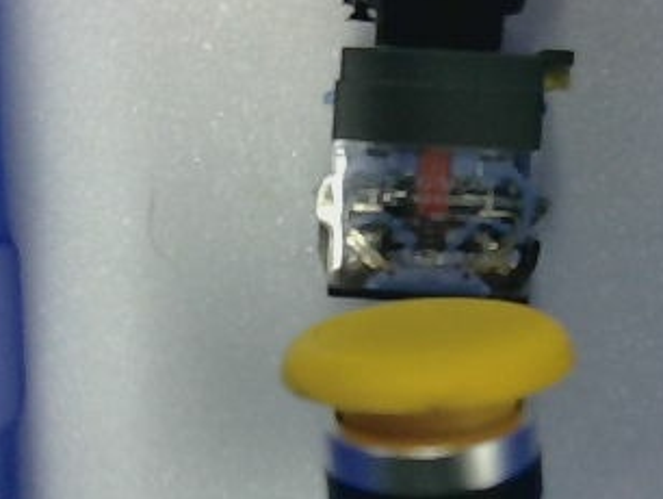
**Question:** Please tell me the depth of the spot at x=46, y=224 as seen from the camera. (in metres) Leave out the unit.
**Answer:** 0.214

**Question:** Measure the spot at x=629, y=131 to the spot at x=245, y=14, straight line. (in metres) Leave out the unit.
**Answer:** 0.082

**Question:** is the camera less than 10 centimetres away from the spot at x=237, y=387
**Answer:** no

